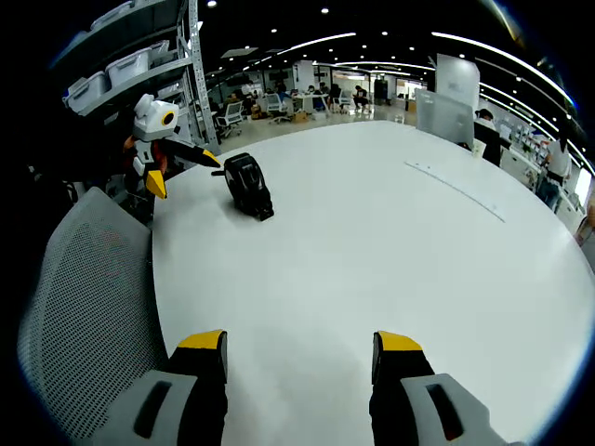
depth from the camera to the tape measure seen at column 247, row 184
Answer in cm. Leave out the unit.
28
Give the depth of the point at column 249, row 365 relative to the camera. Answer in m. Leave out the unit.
0.15
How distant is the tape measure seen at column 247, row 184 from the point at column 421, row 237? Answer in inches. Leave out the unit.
10
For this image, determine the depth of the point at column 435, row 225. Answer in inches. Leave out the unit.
10
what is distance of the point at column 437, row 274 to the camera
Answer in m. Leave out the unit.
0.19
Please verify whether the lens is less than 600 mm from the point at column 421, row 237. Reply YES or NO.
YES.
